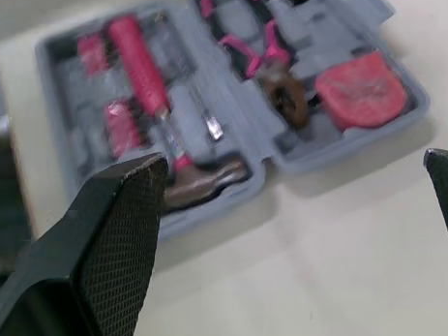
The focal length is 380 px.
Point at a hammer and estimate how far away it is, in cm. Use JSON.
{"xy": [197, 185], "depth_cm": 24.0}
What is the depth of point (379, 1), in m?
0.30
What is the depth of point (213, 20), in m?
0.31
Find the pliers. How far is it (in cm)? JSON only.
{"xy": [268, 69], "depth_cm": 28.7}
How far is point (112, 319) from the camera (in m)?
0.06
